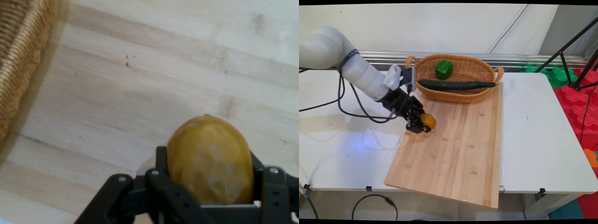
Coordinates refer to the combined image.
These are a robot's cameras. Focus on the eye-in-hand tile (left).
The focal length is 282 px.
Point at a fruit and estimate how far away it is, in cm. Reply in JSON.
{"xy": [210, 160], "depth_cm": 14.1}
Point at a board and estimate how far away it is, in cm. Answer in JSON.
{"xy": [154, 88], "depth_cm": 26.2}
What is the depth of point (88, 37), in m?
0.28
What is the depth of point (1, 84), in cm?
18.4
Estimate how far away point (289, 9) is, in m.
0.29
